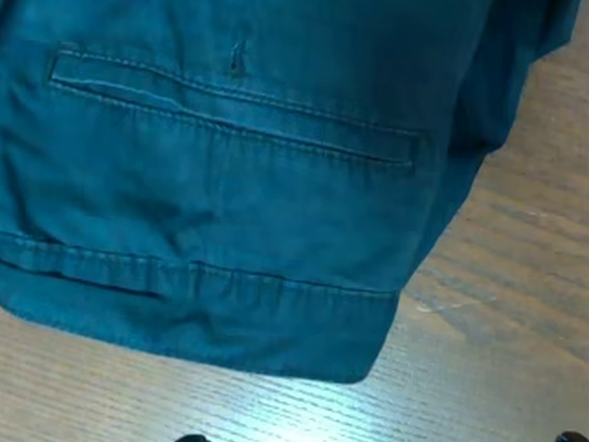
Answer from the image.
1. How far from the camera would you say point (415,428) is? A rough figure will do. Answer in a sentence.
The distance between the lens and point (415,428) is 28 cm.
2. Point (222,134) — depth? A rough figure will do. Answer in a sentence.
Along the camera's viewing axis, point (222,134) is 22 cm out.
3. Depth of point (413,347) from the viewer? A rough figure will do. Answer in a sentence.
The distance from the camera to point (413,347) is 28 cm.
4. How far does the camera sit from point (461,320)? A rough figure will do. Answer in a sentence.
From the viewpoint of this photo, point (461,320) is 28 cm away.
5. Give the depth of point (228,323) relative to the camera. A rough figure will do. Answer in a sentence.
Point (228,323) is at a depth of 23 cm.
